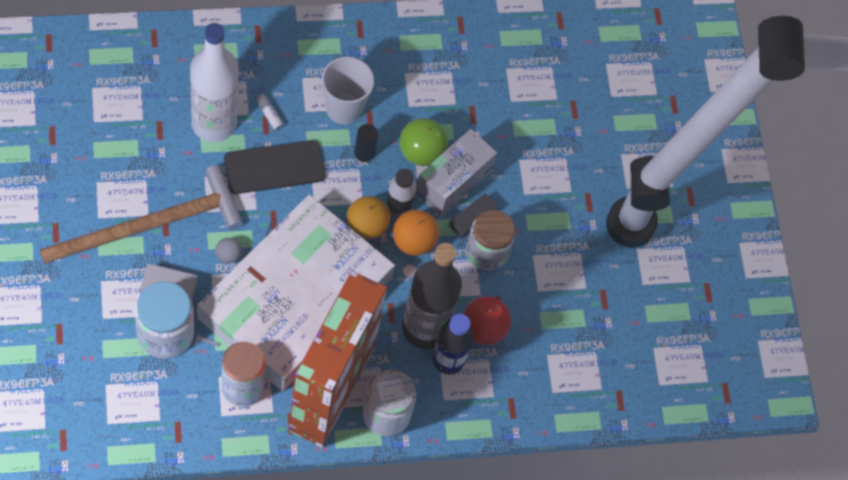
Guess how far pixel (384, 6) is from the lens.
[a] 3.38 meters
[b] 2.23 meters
[a] 3.38 meters
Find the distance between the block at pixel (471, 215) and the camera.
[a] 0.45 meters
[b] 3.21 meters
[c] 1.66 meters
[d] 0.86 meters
[b] 3.21 meters
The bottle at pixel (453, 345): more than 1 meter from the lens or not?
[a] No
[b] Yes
[b] Yes
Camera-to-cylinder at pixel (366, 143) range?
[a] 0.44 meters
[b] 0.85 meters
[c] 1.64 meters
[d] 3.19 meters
[d] 3.19 meters
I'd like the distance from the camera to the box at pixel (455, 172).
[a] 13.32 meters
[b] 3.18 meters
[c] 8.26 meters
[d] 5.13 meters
[b] 3.18 meters
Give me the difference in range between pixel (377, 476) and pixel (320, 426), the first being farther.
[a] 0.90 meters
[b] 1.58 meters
[a] 0.90 meters
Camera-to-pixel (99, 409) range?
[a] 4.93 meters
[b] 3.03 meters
[b] 3.03 meters
